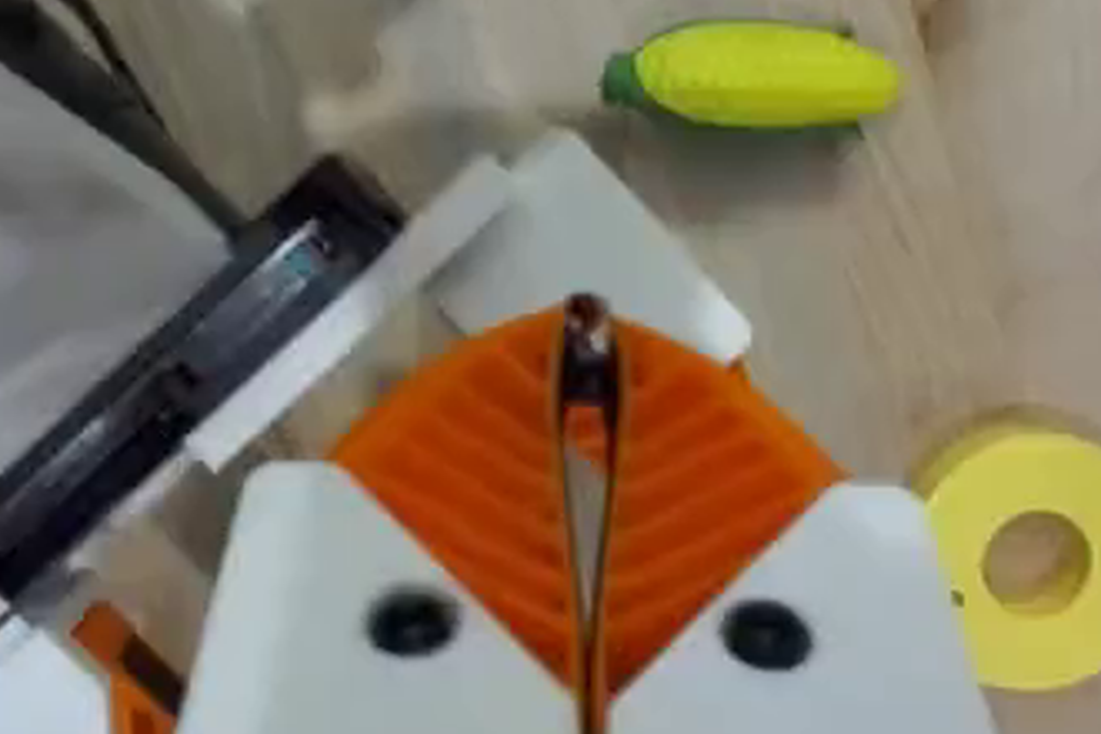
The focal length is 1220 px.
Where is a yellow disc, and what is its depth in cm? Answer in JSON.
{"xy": [1052, 632], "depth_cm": 40.6}
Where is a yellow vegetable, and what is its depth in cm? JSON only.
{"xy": [732, 75], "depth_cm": 36.1}
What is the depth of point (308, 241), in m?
0.203
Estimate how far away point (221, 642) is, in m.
0.131
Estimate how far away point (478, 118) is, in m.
0.392
